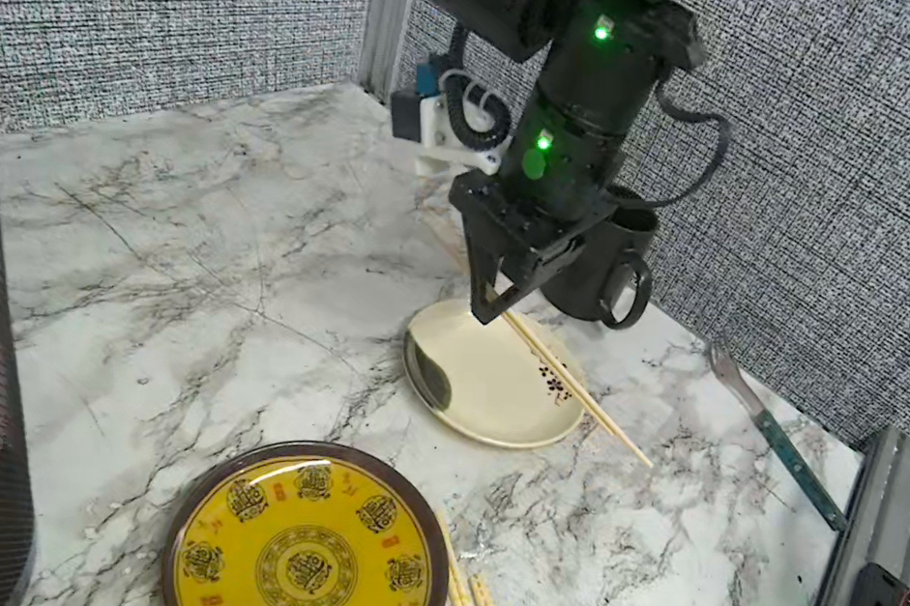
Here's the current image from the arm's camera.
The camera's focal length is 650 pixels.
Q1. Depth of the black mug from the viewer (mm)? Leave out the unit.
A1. 580

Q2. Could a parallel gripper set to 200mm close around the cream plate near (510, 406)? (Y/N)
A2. Y

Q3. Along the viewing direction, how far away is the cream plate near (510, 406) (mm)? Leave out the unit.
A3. 487

